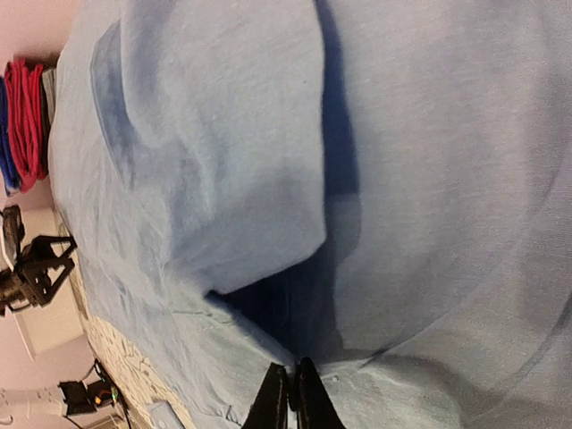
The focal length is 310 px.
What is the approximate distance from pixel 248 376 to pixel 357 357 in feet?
0.166

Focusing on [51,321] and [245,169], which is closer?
[245,169]

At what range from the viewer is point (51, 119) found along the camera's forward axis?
17.40 inches

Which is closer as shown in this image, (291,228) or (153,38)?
(291,228)

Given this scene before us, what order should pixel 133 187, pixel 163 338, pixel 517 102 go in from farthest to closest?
1. pixel 163 338
2. pixel 133 187
3. pixel 517 102

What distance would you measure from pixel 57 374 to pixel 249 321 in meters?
0.999

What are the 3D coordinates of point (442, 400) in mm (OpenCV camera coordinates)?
(52, 63, 80)

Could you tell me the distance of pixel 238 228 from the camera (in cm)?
11.3

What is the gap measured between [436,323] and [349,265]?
3.4 cm

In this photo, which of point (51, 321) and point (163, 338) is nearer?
point (163, 338)

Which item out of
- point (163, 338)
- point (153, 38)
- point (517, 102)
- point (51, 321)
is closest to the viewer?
point (517, 102)

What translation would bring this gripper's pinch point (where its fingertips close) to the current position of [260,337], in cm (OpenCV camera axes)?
(-1.1, -0.7, 1.2)

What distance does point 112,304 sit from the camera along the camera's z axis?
0.301 metres

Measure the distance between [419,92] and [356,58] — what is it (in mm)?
23

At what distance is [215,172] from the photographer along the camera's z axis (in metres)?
0.119

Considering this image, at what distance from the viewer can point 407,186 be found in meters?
0.080

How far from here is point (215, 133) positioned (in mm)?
116

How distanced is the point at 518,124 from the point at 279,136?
0.239 ft

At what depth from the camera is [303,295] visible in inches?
4.32

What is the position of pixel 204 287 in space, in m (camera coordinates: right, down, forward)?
(-0.033, 0.029, 0.114)

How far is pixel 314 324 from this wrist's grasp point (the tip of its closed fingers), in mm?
20

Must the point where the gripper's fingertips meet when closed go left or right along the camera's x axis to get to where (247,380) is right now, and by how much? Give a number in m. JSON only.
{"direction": "left", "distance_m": 0.019}

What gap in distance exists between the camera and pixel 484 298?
0.069 metres

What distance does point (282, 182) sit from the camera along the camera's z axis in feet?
0.333

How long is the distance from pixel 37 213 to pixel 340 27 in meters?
0.708

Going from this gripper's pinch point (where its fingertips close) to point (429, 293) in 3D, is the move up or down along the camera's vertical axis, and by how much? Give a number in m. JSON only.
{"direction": "up", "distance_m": 0.029}

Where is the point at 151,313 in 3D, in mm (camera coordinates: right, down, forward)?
(-107, 79, 216)
